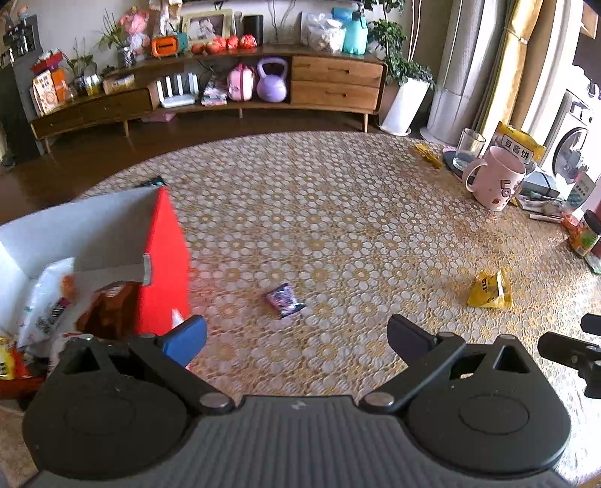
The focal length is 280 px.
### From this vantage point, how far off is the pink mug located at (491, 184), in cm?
39 cm

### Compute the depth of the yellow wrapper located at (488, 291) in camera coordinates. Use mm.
280 mm

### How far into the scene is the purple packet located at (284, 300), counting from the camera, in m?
0.28 m

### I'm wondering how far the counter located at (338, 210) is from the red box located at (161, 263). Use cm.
25 cm

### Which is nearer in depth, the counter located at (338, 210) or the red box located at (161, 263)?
the red box

